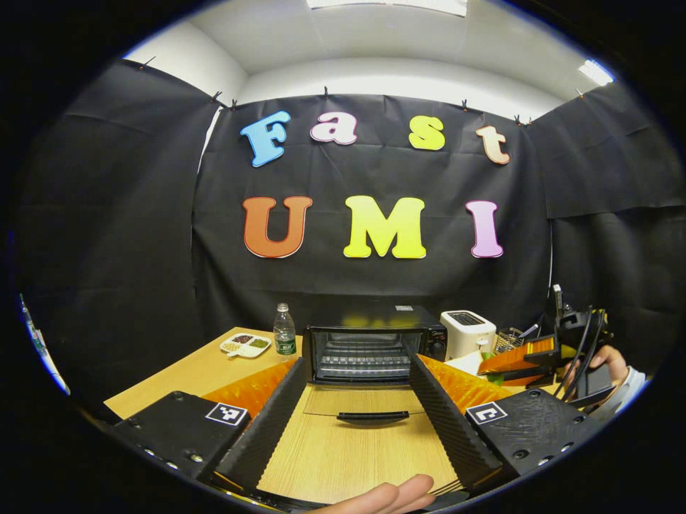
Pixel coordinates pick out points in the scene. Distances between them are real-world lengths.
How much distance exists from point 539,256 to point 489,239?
0.272 metres

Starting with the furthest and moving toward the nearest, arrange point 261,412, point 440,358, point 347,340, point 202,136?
point 202,136 > point 347,340 > point 440,358 > point 261,412

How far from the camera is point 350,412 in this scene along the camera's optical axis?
37.2cm

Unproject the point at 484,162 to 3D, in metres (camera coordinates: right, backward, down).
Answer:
(0.671, -0.857, -0.529)

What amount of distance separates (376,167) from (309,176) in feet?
0.988

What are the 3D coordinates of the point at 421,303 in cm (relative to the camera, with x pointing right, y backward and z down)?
(31.5, -85.8, 21.0)

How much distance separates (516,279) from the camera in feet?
2.545

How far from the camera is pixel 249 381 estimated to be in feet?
0.326

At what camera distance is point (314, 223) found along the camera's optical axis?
922 millimetres

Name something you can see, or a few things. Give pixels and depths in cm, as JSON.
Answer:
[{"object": "sectioned dish", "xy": [246, 344], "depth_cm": 65.7}, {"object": "wooden table", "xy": [206, 367], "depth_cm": 48.8}]

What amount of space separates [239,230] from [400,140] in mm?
875

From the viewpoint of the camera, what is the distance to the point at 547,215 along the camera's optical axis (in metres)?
0.731

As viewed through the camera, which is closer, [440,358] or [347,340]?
[440,358]

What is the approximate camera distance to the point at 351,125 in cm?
94.0

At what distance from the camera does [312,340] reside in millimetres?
458

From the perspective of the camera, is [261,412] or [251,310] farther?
[251,310]

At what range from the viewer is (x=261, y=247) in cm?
91.1

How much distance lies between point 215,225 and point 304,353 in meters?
0.757
